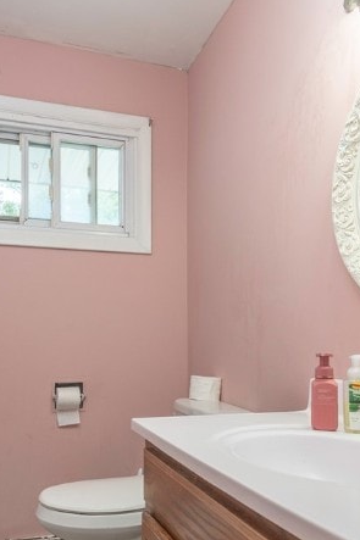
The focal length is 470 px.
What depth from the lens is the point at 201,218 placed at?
226 cm

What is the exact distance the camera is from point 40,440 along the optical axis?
2064mm

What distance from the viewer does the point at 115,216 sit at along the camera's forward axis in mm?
2438

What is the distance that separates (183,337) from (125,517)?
1.06 m

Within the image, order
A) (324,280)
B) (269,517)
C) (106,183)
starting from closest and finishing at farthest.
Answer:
(269,517) → (324,280) → (106,183)

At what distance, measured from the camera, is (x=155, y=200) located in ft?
7.97

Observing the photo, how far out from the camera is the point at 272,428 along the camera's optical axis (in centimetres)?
107

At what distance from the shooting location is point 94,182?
243 cm

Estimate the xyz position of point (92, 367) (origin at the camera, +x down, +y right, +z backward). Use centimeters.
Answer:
(47, -42, -220)

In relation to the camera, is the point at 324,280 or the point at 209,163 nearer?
the point at 324,280

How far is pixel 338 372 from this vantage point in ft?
4.17

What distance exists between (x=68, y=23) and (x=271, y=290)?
4.92 ft

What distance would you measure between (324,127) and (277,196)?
0.28 m

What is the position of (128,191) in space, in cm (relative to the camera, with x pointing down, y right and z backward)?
(-37, -26, -244)

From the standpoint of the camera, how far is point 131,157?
8.09 feet

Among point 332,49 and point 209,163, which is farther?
point 209,163

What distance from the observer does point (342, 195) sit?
1.30 m

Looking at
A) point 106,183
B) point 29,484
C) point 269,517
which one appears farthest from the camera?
point 106,183

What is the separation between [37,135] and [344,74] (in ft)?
4.87

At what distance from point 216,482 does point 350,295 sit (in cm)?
74

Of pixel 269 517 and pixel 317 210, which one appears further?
pixel 317 210

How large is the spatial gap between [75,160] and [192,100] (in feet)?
2.13

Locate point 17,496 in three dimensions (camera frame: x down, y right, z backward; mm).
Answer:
(1032, -740, -1990)
